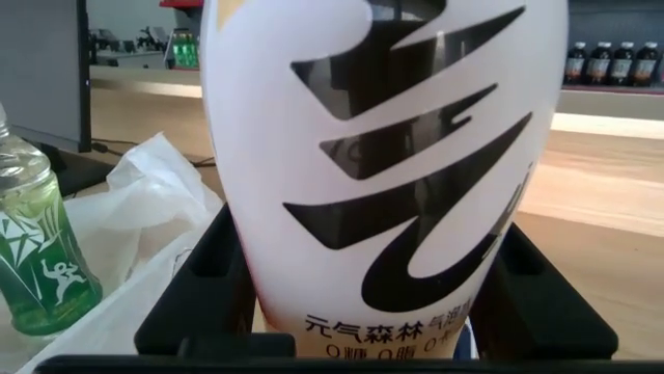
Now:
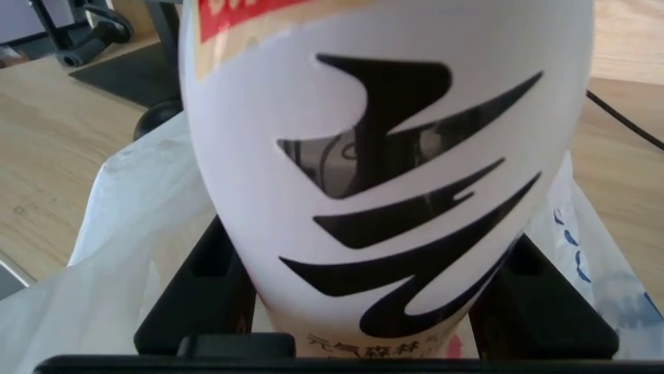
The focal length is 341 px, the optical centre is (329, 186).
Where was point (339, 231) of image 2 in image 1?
moved
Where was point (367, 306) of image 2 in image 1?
moved
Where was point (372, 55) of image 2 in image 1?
out of view
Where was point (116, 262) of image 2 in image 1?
out of view
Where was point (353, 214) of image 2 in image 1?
moved
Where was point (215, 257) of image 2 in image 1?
on the gripper
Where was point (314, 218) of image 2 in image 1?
moved
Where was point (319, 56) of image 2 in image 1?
out of view
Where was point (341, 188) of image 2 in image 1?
moved
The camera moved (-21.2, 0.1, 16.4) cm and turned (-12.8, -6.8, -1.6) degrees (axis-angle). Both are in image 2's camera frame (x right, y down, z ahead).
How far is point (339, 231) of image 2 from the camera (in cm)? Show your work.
Same point in image 1: it moved, so can't triangulate
Depth by eye: about 6.0 cm
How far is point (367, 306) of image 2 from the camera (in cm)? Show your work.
Same point in image 1: it moved, so can't triangulate
Depth by eye: about 7.0 cm
